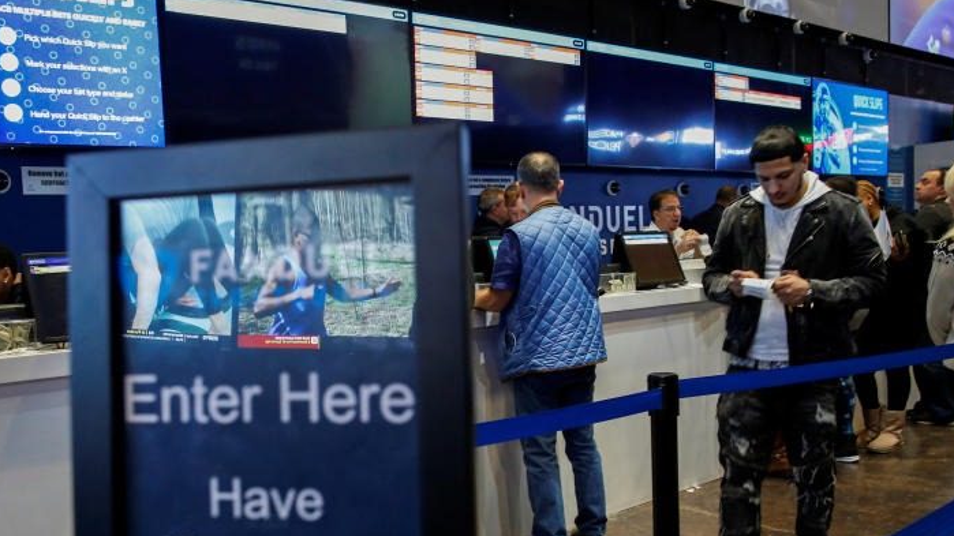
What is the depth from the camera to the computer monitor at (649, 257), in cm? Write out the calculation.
Opposite edges: (612, 261), (679, 261)
Physical size parallel to the image plane ≈ 32.7 cm
Apparent size = 679 − 612 = 67 px
Focal length ≈ 910 px
Depth = focal length × physical size ÷ apparent size = 910 × 32.7 ÷ 67 = 444.1 cm
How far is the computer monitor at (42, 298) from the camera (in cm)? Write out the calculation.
Opposite edges: (45, 253), (48, 344)
Physical size parallel to the image plane ≈ 28.2 cm
Apparent size = √((48 − 45)² + (344 − 253)²) = 91 px
Depth = focal length × physical size ÷ apparent size = 910 × 28.2 ÷ 91 = 282.0 cm
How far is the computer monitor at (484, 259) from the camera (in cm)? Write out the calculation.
Opposite edges: (485, 235), (485, 283)
Physical size parallel to the image plane ≈ 20.0 cm
Apparent size = 283 − 235 = 48 px
Depth = focal length × physical size ÷ apparent size = 910 × 20.0 ÷ 48 = 379.2 cm
